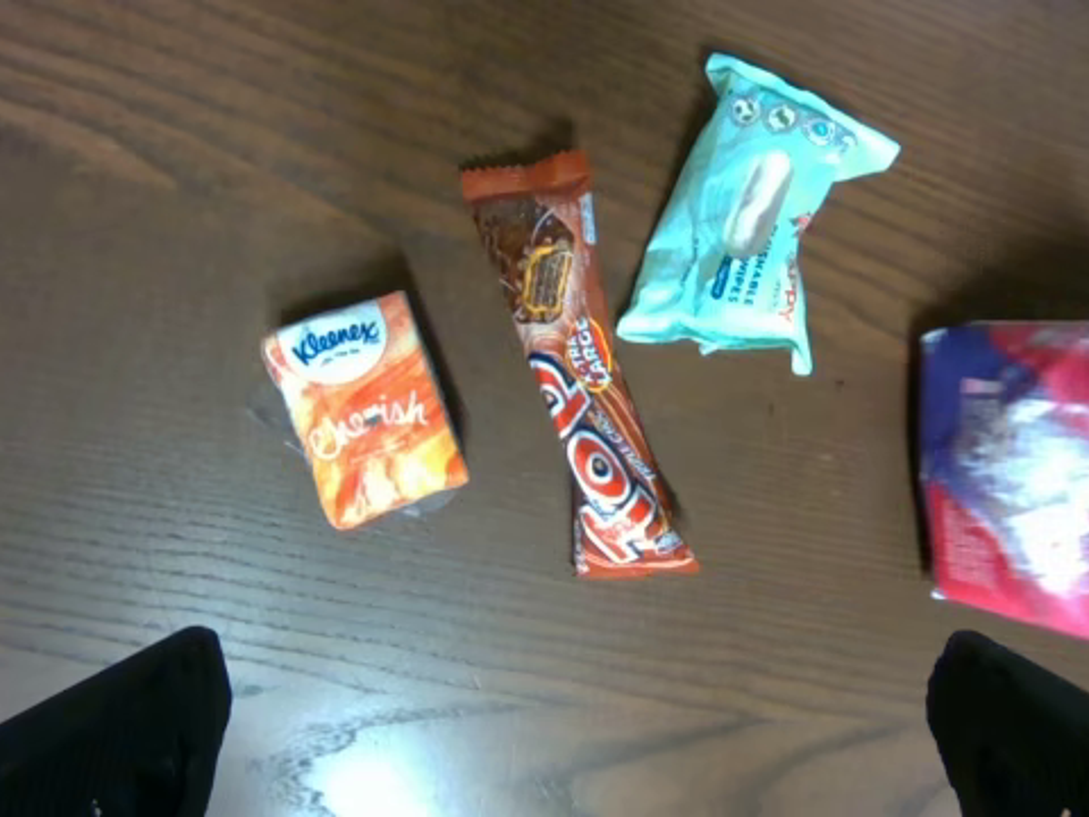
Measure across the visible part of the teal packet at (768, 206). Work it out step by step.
Physical size ≈ 10.9 cm
Endpoints: (720, 350), (807, 92)
Size in pixels = √((807 - 720)² + (350 - 92)²) = 272 px
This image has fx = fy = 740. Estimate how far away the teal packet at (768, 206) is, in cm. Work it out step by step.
Distance = focal length · physical size / size in pixels = 740 · 10.9 / 272 = 29.7 cm
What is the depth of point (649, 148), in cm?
31.3
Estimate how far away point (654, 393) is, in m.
0.321
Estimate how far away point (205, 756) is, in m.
0.091
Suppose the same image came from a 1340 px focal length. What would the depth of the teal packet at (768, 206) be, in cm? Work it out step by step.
Distance = focal length · physical size / size in pixels = 1340 · 10.9 / 272 = 53.7 cm
